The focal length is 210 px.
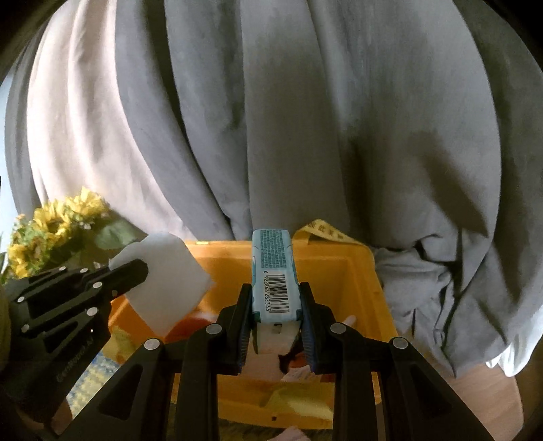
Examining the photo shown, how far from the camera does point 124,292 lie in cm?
11.1

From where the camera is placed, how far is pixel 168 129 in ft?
0.723

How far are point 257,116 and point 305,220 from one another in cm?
13.9

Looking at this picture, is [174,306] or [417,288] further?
[417,288]

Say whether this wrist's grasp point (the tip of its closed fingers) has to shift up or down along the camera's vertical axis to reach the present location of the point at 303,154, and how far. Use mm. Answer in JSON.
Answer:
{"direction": "up", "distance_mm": 121}

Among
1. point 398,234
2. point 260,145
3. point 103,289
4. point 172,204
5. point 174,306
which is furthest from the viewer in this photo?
point 172,204

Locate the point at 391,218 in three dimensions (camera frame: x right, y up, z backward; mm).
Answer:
(165, 20, -260)

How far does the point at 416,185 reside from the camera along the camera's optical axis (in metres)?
0.204

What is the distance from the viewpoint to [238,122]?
0.240m

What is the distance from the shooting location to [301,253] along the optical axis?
25.5 centimetres

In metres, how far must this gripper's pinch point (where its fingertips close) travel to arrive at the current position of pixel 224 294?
0.196

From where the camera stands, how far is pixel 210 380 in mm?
49

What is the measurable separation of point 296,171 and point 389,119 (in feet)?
0.403

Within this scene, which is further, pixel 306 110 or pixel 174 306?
pixel 306 110

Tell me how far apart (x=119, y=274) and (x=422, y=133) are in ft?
0.923

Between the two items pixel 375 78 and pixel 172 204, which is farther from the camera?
pixel 172 204

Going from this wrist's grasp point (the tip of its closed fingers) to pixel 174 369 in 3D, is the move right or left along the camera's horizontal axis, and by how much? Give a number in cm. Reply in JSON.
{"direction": "left", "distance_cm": 3.8}

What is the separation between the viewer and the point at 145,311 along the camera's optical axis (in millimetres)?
131

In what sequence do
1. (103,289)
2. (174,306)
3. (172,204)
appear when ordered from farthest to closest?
(172,204) → (174,306) → (103,289)

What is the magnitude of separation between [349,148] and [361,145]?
0.072ft

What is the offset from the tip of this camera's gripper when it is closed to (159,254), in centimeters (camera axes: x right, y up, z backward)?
(-9.3, 1.9, -1.9)

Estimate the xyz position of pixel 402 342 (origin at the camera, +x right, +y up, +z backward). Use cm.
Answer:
(4.9, -4.2, -6.1)

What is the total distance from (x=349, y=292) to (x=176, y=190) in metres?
0.272

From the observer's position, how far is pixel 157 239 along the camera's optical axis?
0.502 ft

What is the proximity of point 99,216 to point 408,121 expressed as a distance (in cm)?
49.8

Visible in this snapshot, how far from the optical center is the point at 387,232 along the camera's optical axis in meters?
0.286

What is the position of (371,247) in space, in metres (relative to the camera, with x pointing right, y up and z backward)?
(0.170, -0.026, -0.337)
